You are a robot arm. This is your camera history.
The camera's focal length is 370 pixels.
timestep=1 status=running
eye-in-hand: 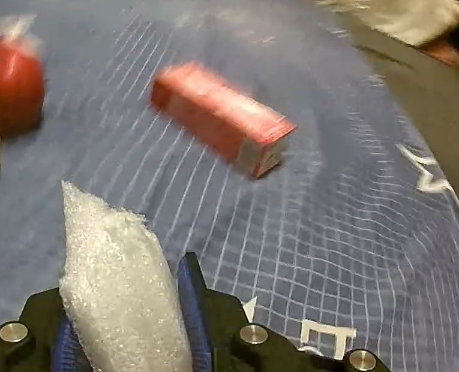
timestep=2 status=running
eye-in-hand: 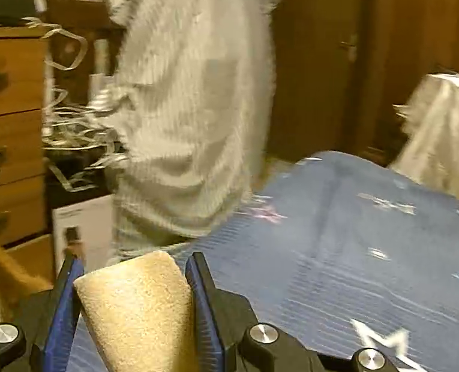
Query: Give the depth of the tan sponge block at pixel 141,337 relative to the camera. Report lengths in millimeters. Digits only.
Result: 92
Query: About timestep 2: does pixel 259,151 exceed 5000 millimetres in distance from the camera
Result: Nope
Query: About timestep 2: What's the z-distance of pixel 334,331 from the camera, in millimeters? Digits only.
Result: 443
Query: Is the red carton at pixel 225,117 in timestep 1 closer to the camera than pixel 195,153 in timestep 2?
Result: Yep
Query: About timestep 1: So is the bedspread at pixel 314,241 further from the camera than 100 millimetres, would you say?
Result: Yep
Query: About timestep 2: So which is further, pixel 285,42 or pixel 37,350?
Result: pixel 285,42
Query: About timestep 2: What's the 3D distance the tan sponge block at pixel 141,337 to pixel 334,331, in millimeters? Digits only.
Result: 414
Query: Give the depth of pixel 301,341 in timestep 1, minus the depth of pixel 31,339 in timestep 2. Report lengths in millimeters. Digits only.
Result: 112
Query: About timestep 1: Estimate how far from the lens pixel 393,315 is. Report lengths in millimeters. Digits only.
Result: 215
